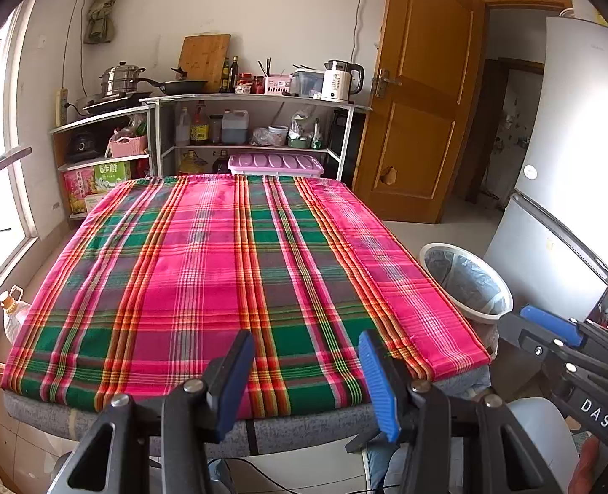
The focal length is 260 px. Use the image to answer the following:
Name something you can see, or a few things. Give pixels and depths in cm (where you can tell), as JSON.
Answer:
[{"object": "white kettle", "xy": [343, 79], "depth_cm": 111.2}, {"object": "table", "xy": [291, 432], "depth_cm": 16.7}, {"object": "wooden cutting board", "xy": [206, 59], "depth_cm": 120.8}, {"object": "purple lid", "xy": [275, 164], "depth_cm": 141.0}, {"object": "black pan", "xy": [182, 86], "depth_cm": 106.7}, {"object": "steel pot", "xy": [119, 79]}]

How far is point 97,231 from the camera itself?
13.71 inches

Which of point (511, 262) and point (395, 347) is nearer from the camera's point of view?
point (395, 347)

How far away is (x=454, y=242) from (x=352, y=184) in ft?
2.871

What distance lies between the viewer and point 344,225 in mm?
459

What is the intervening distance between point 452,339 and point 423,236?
1.538 meters

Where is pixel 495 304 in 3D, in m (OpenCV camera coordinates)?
(0.432, 0.120, 0.455)

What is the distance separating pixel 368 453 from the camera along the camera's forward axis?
0.492 meters

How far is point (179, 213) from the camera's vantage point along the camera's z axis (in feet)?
1.398

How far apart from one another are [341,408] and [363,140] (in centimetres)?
145.8

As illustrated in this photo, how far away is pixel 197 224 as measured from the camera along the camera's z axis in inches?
15.77

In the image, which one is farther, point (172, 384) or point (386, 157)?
point (386, 157)

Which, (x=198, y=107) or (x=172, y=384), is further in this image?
(x=198, y=107)

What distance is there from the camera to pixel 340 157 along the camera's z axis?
137.1 centimetres

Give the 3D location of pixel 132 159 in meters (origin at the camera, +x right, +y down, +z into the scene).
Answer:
(-0.910, -0.489, 1.104)

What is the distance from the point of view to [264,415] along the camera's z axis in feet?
0.554

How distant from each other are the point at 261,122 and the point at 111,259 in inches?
59.74

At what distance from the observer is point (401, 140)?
1.426m
